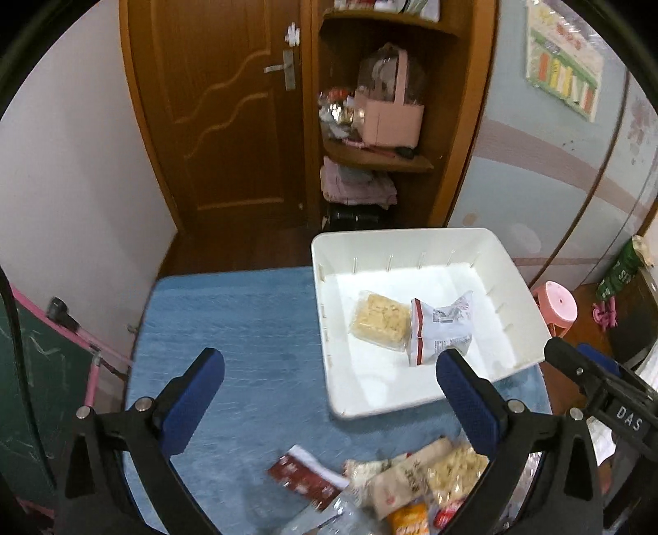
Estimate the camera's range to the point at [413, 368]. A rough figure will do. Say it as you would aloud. Thirty-two centimetres
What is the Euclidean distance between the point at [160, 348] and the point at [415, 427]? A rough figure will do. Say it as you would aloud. Thirty-eight centimetres
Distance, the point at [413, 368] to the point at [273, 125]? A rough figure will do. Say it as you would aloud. One hundred thirteen centimetres
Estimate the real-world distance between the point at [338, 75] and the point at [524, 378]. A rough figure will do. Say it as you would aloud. One hundred sixteen centimetres
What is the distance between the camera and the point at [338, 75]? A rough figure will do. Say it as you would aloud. Eighty-one centimetres
